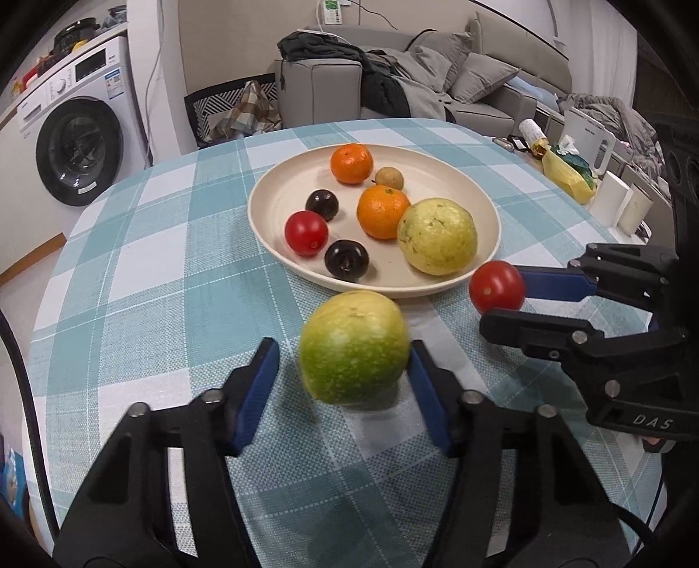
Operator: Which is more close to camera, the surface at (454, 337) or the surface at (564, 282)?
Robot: the surface at (564, 282)
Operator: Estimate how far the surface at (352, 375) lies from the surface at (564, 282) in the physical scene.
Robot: 11.9 cm
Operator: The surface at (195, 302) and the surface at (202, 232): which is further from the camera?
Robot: the surface at (202, 232)
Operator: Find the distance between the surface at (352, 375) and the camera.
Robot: 9.2 cm
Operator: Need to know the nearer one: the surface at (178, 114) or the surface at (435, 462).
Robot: the surface at (435, 462)
